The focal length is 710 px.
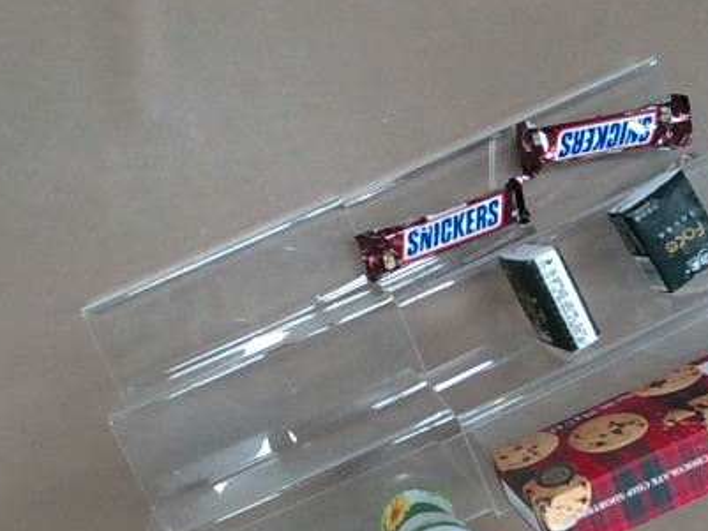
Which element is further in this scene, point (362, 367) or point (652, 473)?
point (362, 367)

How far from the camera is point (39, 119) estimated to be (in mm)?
543

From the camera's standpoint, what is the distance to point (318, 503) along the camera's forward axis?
0.521m

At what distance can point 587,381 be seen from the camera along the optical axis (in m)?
0.568

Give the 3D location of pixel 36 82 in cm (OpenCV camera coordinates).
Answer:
(-24.4, -14.1, 54.2)

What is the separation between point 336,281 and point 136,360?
0.175 m

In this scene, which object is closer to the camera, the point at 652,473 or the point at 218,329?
the point at 652,473

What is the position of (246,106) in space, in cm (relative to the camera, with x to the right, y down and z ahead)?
(-8.5, -12.5, 56.1)

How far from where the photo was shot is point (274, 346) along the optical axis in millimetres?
565

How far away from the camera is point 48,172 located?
1.787 feet

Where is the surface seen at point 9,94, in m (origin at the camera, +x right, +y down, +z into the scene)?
(-0.264, -0.131, 0.539)

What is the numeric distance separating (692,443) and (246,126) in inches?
15.08

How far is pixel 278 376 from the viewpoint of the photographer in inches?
22.43

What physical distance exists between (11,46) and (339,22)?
0.252 meters

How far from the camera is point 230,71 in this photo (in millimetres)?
558

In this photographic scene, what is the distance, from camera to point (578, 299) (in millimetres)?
470

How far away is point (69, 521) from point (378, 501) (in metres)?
0.263

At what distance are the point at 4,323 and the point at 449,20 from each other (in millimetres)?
428

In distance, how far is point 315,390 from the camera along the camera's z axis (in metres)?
0.573

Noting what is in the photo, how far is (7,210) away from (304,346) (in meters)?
0.256

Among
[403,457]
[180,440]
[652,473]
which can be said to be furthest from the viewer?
[180,440]

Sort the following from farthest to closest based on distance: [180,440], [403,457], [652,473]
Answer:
[180,440] > [403,457] > [652,473]

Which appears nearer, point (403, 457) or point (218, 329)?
point (403, 457)
